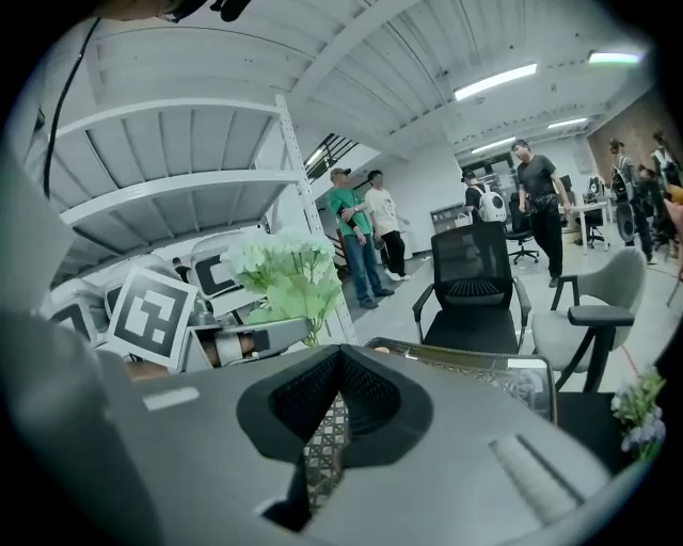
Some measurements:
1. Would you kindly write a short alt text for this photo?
A fisheye view of a bright indoor workspace with metal shelving, chairs, flowers and several people standing in the background.
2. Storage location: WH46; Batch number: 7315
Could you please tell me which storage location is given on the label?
WH46
3. Compare point column 427, row 254 with point column 450, row 354: which one is closer to the camera?
point column 450, row 354
4. Is point column 250, row 262 less than 80 millimetres from the camera?
Nope
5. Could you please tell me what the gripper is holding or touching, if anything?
Nothing that can be clearly seen
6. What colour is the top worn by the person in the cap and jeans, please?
The person in the cap and jeans is wearing a green top.
7. Need depth of point column 349, row 228 from the camera. Give it in millimeters. Just the number.
1804
